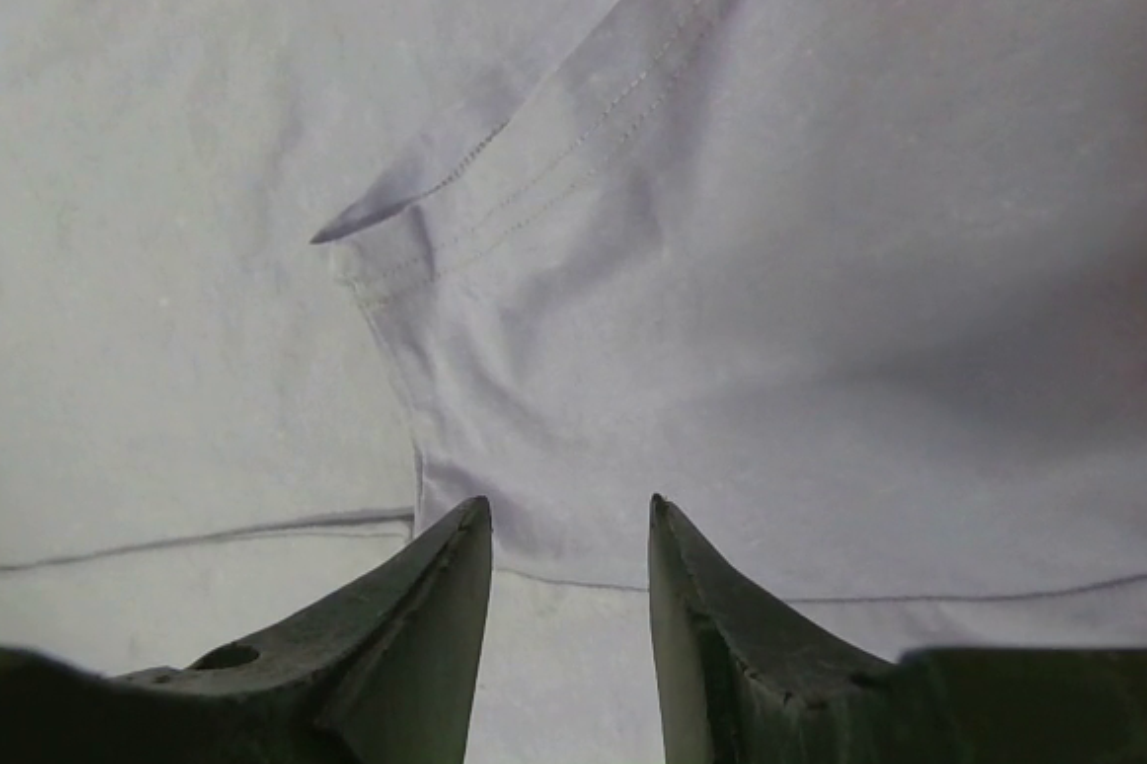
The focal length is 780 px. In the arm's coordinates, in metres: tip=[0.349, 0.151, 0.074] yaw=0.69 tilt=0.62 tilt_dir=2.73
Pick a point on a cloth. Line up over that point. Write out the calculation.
Cloth: at (826, 259)
Spot straight below the gripper: (650, 419)
Offset right in the image ≈ 0.041 m
Offset up in the image ≈ 0.044 m
Image right, in the arm's axes = (cos(yaw), sin(yaw)) = (cos(0.69), sin(0.69)) = (0.771, 0.637)
Image up, in the arm's axes = (-sin(yaw), cos(yaw)) = (-0.637, 0.771)
Move = offset right × image right + offset up × image up = 0.041 × (0.771, 0.637) + 0.044 × (-0.637, 0.771) = (0.004, 0.060) m
Goal = tip + move = (0.349, 0.151) + (0.004, 0.060) = (0.353, 0.211) m
Length of the move = √(0.004² + 0.060²) = 0.060 m
Already lined up (within 0.02 m)? 0.060 ≥ 0.02, so no
